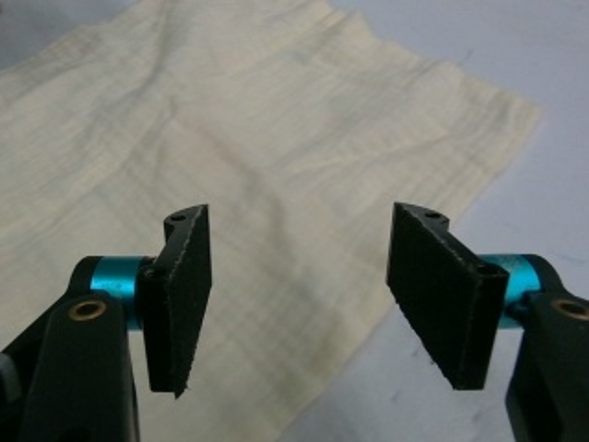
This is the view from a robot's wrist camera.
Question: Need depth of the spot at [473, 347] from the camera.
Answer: 74 mm.

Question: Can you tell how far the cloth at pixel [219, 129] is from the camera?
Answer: 227 mm.

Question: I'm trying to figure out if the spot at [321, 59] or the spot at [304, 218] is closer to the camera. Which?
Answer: The spot at [304, 218].

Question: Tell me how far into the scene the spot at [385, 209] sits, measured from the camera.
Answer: 199 mm.

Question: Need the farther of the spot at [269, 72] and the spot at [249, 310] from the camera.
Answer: The spot at [269, 72].

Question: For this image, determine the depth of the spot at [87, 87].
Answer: 248 mm.

